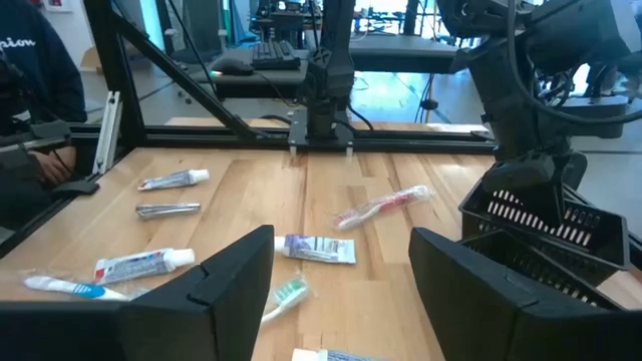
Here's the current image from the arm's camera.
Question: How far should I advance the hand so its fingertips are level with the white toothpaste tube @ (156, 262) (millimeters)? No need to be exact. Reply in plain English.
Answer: Something like 191 millimeters.

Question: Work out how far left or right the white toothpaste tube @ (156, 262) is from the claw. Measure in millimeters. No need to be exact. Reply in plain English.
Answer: About 178 millimeters to the left, I think.

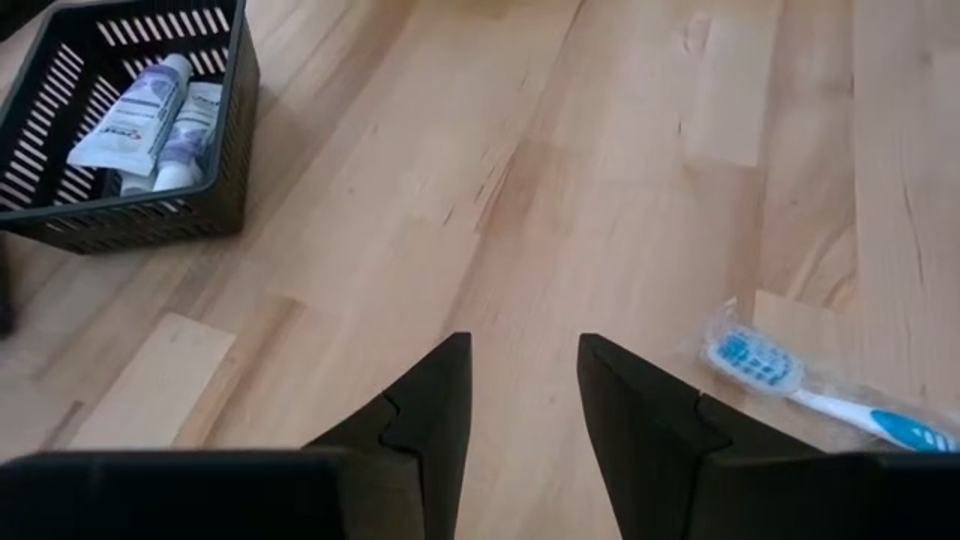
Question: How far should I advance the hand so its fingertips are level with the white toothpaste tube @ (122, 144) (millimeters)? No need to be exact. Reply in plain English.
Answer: Something like 163 millimeters.

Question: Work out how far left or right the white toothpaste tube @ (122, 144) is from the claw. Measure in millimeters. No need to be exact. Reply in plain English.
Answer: About 200 millimeters to the left, I think.

